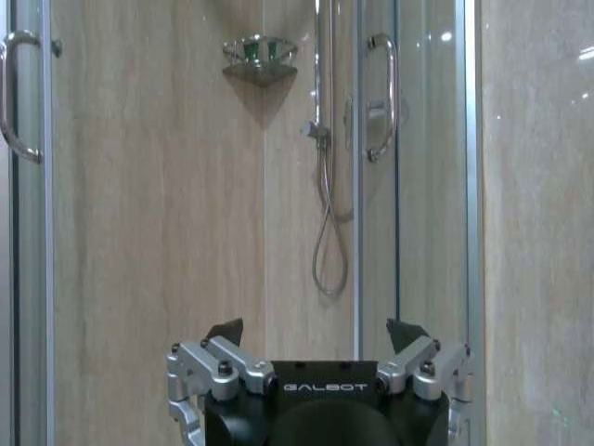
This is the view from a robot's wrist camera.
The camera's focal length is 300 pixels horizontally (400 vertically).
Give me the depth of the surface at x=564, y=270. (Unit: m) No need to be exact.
0.66 m.
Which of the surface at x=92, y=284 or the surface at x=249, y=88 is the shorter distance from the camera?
The surface at x=92, y=284.
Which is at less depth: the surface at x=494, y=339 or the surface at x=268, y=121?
The surface at x=494, y=339.
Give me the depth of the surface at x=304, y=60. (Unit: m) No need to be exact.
1.25 m.
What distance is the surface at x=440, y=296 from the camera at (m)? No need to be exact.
0.84 m.
